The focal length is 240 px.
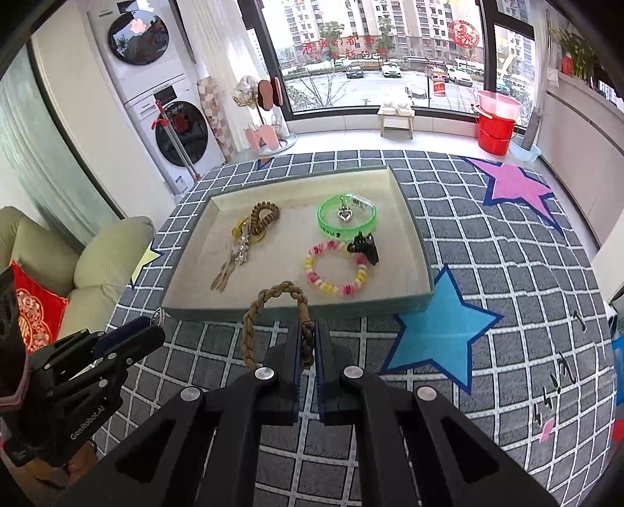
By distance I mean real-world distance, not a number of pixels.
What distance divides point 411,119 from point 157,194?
5.699ft

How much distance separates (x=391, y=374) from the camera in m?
0.18

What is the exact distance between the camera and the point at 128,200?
800 millimetres

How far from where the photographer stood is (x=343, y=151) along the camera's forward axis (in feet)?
1.36

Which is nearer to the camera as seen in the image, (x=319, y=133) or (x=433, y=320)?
(x=433, y=320)

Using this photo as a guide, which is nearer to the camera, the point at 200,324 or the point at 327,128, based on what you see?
the point at 200,324

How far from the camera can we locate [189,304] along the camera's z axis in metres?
0.27

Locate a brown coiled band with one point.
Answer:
[265, 215]

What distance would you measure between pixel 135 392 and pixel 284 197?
34.4cm

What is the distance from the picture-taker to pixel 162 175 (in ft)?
4.05

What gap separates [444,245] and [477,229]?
0.199 feet

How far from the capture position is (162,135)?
113.3 cm

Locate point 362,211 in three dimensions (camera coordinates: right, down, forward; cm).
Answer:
(7.3, -7.0, 29.3)

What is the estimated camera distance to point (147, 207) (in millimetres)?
915

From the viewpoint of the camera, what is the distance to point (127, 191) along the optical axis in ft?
2.59

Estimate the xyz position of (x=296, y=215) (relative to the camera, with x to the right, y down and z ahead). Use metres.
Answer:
(-0.012, -0.069, 0.323)

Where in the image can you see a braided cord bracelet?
(273, 312)

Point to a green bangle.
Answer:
(347, 217)

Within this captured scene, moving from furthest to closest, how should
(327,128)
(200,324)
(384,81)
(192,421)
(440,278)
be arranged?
(327,128)
(384,81)
(200,324)
(440,278)
(192,421)

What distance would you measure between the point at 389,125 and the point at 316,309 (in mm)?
1822
